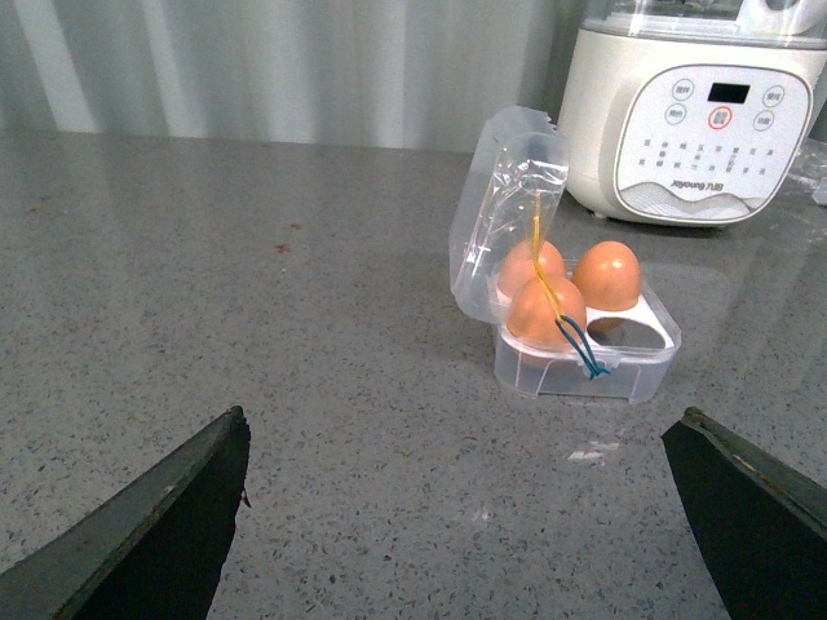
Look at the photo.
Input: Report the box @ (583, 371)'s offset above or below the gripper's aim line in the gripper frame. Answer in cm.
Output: 8.8cm down.
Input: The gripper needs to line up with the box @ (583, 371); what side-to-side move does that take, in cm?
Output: 8.0cm right.
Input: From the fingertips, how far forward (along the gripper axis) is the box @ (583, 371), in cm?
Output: 14.0cm.
